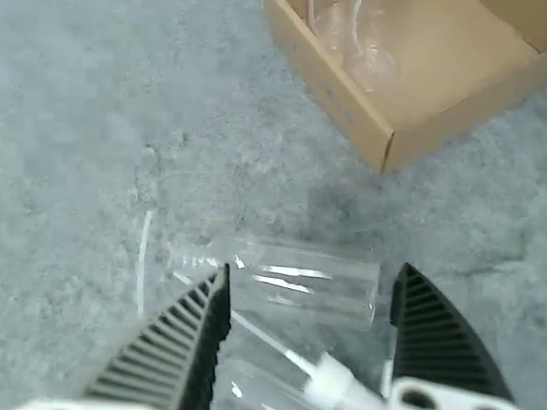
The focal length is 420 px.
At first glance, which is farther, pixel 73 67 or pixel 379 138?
pixel 73 67

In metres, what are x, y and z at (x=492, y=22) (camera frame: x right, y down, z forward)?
(0.140, -0.117, 0.271)

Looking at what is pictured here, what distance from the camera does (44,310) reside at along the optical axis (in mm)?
254

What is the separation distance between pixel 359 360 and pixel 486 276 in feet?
0.266

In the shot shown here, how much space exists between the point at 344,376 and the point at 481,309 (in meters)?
0.081

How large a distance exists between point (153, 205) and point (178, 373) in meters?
0.193

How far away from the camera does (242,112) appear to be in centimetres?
27.7

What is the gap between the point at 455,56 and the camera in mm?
266

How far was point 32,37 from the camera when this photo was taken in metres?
0.325

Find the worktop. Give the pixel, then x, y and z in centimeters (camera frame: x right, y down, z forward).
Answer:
(91, 119), at (-12.6, -5.9, 29.2)

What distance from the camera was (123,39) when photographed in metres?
0.311

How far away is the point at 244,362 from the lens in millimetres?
221

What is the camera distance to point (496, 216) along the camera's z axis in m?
0.235

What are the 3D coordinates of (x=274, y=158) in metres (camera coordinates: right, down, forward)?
(0.001, -0.029, 0.264)

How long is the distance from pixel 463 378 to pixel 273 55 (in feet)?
0.827

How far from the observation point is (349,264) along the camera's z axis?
237 mm
